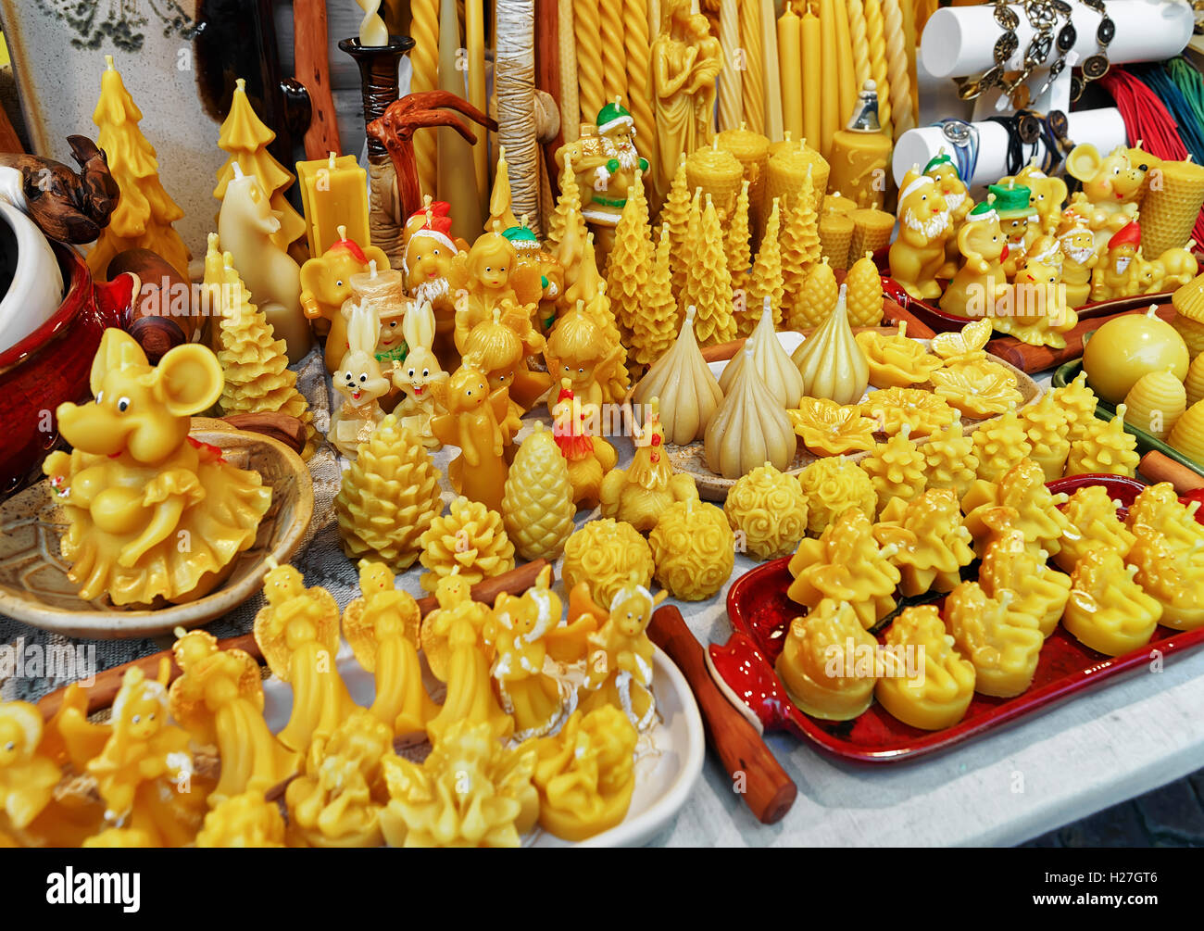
real length of the white display roll at [997, 144]: 22.6 cm
the white display roll at [997, 144] vs the pine cone at [388, 497] nearer: the pine cone
the pine cone at [388, 497] span across: 6.5 cm
the white plate distance from viewpoint: 65.3 cm
